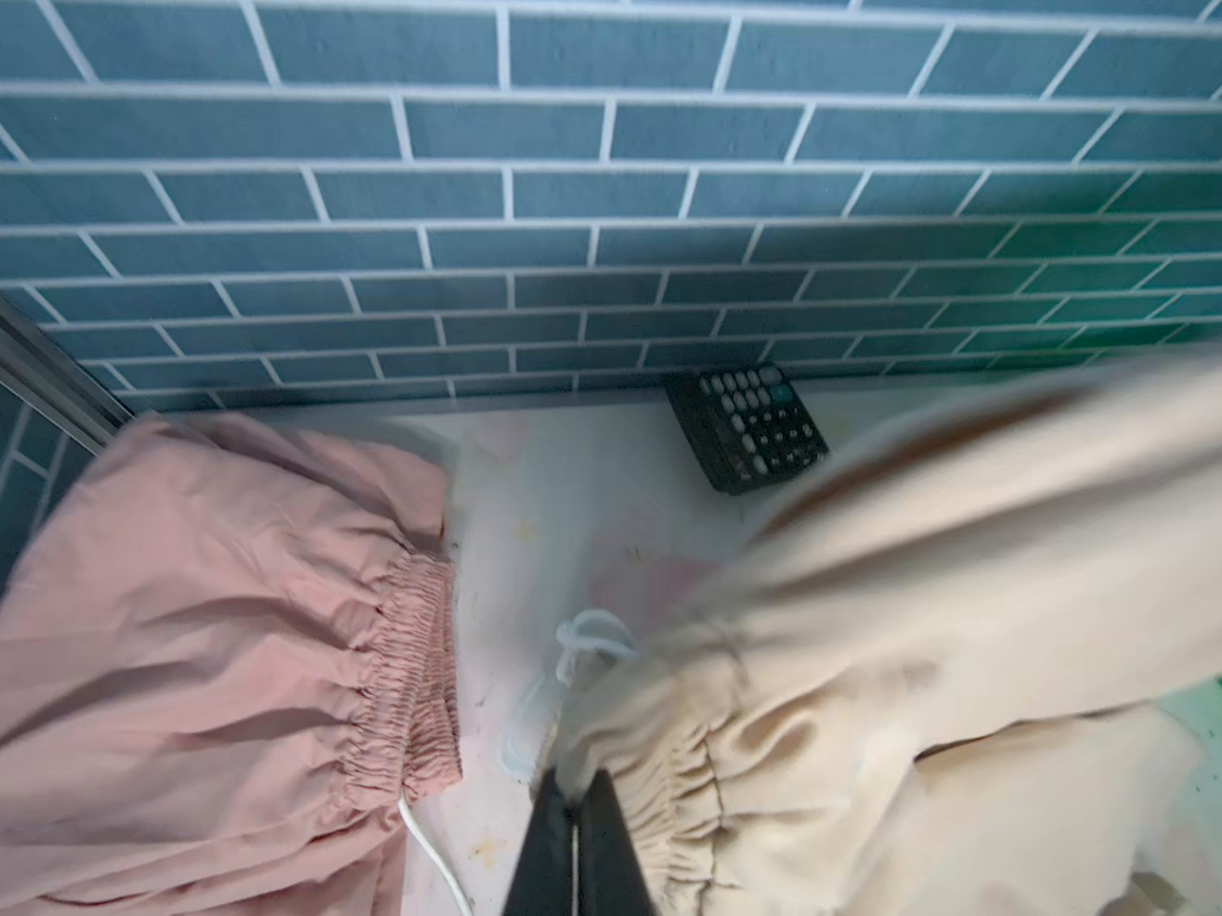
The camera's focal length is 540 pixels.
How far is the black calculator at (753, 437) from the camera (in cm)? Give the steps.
Real size: about 11.4 cm
Edges: (720, 370), (776, 482)
Apparent size = sqrt((776 - 720)^2 + (482 - 370)^2) = 125 px
Distance from the camera = focal length * real size / apparent size = 540 * 11.4 / 125 = 49.2 cm
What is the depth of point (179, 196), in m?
0.306
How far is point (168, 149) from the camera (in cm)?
28.5
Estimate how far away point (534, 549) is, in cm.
46.0
